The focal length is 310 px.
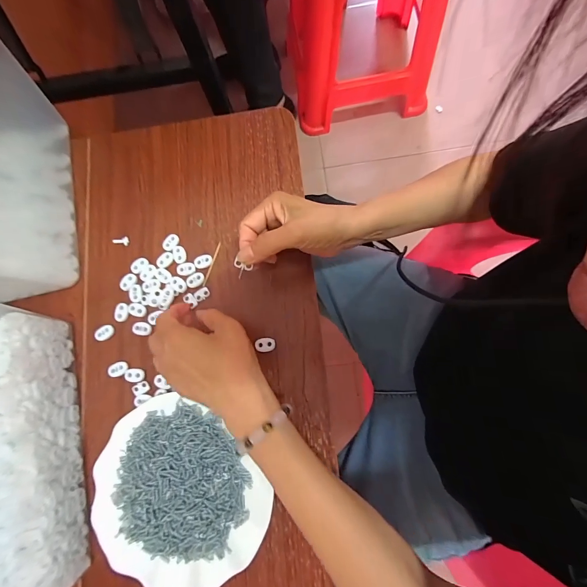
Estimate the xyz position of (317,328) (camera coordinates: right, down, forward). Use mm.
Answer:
(29, 42, 369)

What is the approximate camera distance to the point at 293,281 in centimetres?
39.0

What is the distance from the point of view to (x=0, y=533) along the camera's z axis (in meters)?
0.299

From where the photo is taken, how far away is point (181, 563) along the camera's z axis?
0.310m

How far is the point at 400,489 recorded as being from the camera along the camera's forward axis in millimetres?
382

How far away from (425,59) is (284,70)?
1.500ft

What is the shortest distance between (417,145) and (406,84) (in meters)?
0.165

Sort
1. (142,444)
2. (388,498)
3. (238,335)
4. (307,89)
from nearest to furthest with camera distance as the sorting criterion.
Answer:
1. (238,335)
2. (142,444)
3. (388,498)
4. (307,89)

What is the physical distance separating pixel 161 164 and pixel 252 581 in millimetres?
499

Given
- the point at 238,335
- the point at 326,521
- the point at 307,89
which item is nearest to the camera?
the point at 326,521

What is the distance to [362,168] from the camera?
3.090 ft

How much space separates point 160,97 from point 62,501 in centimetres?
58.0

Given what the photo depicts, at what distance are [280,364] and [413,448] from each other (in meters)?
0.202

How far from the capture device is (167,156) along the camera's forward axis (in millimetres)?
416

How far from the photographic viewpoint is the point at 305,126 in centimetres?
96.4

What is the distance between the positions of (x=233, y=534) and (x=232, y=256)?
0.976ft

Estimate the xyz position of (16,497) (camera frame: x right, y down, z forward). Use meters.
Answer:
(-0.257, 0.188, 0.288)

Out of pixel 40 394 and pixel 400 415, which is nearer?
pixel 40 394

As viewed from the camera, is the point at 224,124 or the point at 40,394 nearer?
the point at 40,394

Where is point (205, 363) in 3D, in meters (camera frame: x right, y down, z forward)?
(-0.076, 0.061, 0.270)

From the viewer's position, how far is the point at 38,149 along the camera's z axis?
16.70 inches

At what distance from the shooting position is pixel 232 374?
26.7 cm

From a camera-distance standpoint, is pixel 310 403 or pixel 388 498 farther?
pixel 388 498
